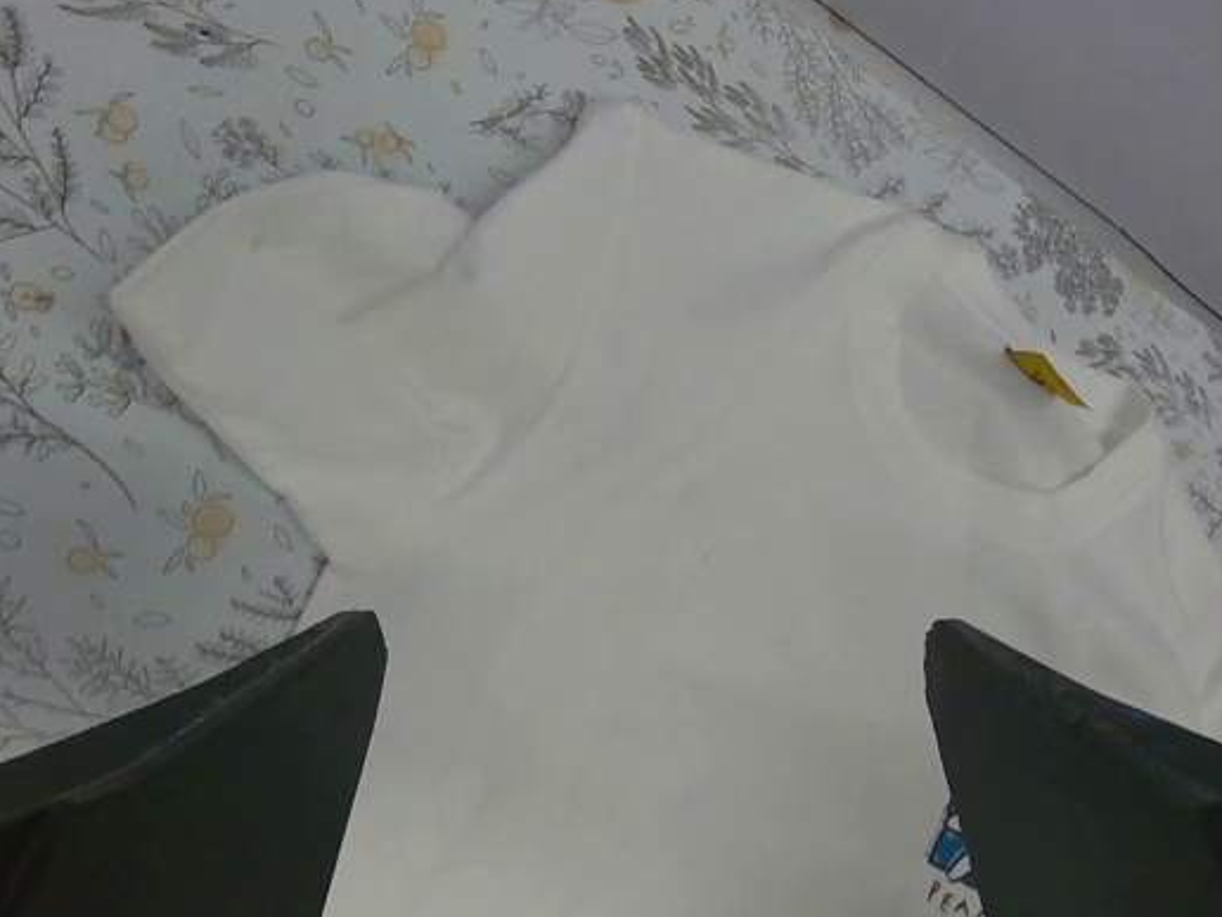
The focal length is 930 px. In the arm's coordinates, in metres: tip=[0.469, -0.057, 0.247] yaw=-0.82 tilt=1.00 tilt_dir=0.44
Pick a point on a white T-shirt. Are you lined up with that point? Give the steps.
White T-shirt: at (659, 446)
Spot straight below the gripper: (410, 601)
Error right in the image ≈ 0.100 m
Error up in the image ≈ 0.064 m
Image right, in the arm's axes = (cos(yaw), sin(yaw)) = (cos(-0.82), sin(-0.82)) = (0.682, -0.731)
Image up, in the arm's axes = (-sin(yaw), cos(yaw)) = (0.731, 0.682)
Move = error right × image right + error up × image up = 0.100 × (0.682, -0.731) + 0.064 × (0.731, 0.682) = (0.115, -0.029) m
Goal = tip + move = (0.469, -0.057) + (0.115, -0.029) = (0.584, -0.086) m
Length of the move = √(0.115² + (-0.029)²) = 0.119 m
Lined up (within 0.02 m)? 0.119 ≥ 0.02, so no
